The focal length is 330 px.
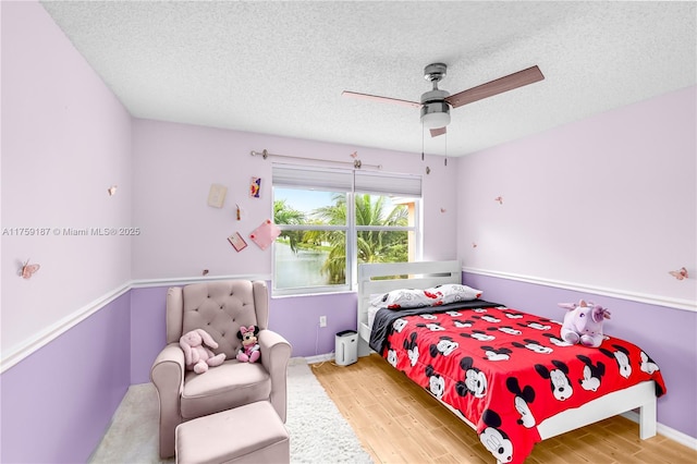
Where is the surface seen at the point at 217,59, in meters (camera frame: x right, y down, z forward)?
(-0.80, -1.06, 2.01)

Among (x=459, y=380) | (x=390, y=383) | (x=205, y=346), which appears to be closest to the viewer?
(x=459, y=380)

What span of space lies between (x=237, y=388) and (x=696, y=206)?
11.2ft

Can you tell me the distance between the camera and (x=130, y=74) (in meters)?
2.20

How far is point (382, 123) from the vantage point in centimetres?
314

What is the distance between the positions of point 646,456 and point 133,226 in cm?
435

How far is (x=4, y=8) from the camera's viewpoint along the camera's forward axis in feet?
4.22

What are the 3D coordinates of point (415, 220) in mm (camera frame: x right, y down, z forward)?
(910, -155, 4465)

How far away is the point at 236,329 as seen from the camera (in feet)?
9.18

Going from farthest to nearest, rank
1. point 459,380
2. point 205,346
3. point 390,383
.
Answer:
point 390,383
point 205,346
point 459,380

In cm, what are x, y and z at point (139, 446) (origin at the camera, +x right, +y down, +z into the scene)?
(-139, 142, 219)

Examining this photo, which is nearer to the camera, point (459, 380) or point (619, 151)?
point (459, 380)

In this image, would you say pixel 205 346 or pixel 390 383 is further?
pixel 390 383

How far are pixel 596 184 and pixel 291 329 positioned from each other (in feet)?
10.7

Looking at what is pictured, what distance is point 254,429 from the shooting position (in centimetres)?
180

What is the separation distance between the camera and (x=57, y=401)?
163 cm

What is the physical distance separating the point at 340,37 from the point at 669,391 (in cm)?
337

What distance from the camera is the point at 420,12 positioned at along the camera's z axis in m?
1.57

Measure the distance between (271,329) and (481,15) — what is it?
3187 millimetres

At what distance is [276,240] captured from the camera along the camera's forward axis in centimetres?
363

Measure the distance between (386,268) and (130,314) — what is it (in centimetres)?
262

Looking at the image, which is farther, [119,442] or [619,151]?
[619,151]

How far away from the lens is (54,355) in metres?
1.63
